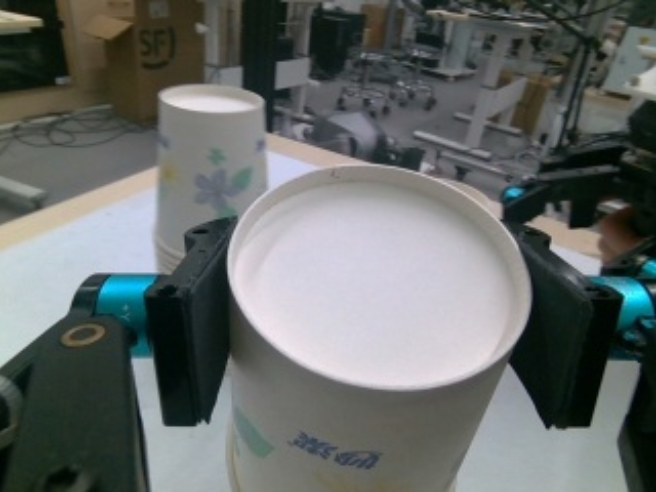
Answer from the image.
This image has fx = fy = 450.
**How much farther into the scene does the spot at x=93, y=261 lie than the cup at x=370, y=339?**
Around 30.8 centimeters.

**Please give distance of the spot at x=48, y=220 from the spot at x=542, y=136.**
Around 322.9 centimeters.

